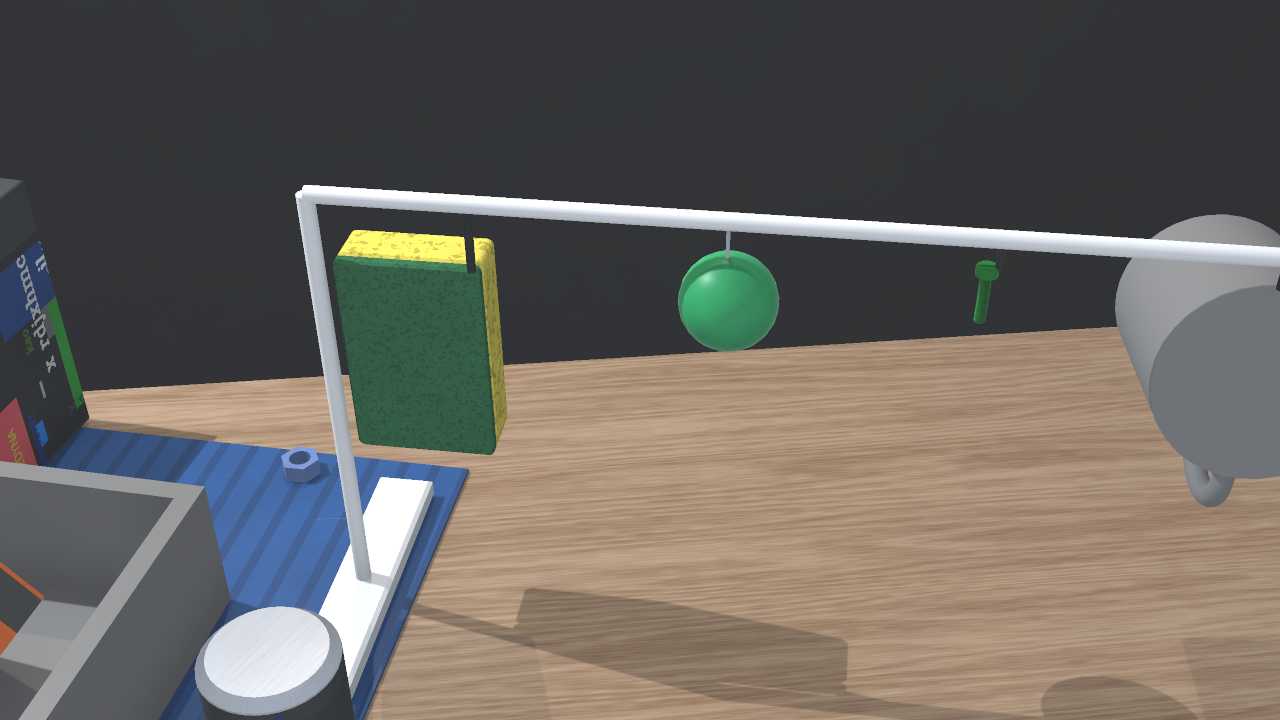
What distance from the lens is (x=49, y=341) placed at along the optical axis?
809mm

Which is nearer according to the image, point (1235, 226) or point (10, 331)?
point (1235, 226)

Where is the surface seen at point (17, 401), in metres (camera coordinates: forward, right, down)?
(0.787, -0.344, 0.023)

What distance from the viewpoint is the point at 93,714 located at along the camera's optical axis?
60.7 cm

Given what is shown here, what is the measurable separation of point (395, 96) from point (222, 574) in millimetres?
463

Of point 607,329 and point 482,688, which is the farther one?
point 607,329

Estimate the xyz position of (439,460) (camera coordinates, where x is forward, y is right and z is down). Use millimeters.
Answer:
(829, -117, 58)

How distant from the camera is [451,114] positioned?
108.0 centimetres

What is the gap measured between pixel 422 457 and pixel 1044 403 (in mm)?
378

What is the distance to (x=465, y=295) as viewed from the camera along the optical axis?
0.62 metres

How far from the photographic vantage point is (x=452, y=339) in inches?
25.00

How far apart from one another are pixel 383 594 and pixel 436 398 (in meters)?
0.12

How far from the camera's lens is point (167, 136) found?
1066 millimetres

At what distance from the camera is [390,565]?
2.412ft

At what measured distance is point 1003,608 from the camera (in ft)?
2.39

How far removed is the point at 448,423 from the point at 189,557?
0.470 ft

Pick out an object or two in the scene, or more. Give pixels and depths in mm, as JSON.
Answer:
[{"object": "mug", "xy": [1209, 354], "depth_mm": 580}, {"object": "ball", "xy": [728, 301], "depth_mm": 583}]

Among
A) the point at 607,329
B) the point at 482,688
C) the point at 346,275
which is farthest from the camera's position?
the point at 607,329
